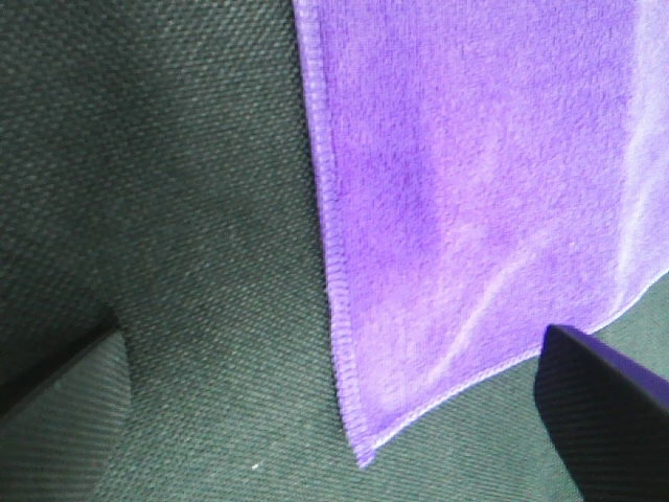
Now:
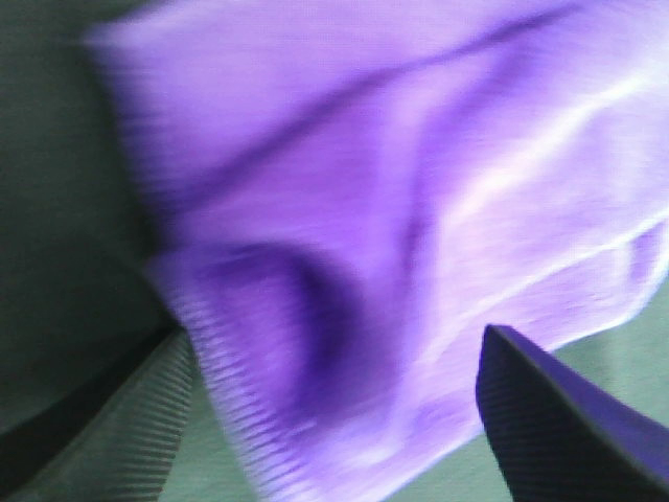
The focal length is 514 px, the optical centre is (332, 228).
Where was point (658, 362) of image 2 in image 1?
[662, 230]
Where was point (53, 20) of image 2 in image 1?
out of view
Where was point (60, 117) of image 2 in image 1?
out of view
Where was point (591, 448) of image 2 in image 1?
on the gripper
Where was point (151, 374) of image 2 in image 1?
on the gripper
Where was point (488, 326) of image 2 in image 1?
on the gripper
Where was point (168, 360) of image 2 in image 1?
on the gripper
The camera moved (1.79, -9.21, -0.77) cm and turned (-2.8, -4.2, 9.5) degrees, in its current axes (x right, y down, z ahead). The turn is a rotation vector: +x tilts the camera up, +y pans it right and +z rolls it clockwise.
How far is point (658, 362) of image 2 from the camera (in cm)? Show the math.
Match in image 1: (662, 230)
Lens distortion: small
With the camera's turn undone = (662, 230) rotated by (2.8, 4.2, -9.5) degrees = (713, 144)
Parallax in y = 144 - 362 = -218 px
Pixels from centre = 144 - 228 = -84 px
Depth = (focal length * move down - pixels from centre * move ahead) / parallax = (514 * (-9.21) - (-84) * (-0.77)) / (-218) = (-4733.94 - 64.68) / (-218) = -4798.62 / (-218) = 22.0 cm
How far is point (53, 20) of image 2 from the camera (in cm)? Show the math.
Match in image 1: out of view, so can't triangulate
Estimated depth: about 9.1 cm
